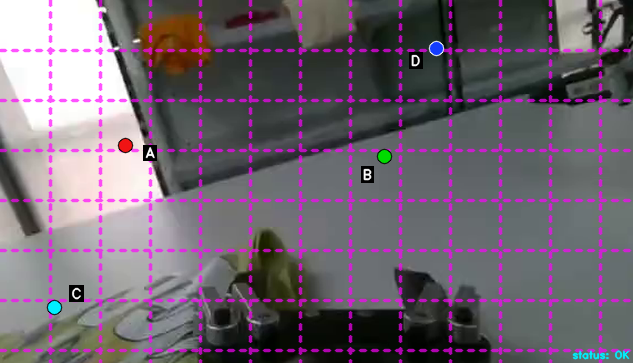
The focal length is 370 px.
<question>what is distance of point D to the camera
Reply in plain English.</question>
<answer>Approximately 1.251 m.</answer>
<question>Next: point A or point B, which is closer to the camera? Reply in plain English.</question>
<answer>I'd say point B.</answer>
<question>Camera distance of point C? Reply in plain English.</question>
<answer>0.320 m.</answer>
